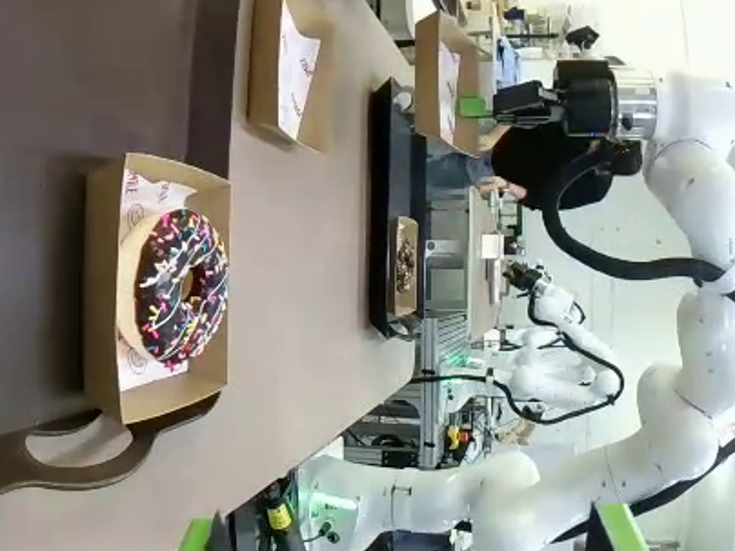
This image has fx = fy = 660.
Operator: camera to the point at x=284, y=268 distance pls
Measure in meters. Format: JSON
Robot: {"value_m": 0.635}
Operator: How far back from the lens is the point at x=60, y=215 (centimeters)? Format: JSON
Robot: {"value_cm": 32.6}
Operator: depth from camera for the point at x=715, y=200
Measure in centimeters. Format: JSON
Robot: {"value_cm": 66.4}
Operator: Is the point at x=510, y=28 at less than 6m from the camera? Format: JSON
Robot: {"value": true}
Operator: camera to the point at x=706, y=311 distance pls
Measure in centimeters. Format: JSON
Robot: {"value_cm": 72.5}
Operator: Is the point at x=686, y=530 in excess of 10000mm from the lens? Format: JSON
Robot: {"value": false}
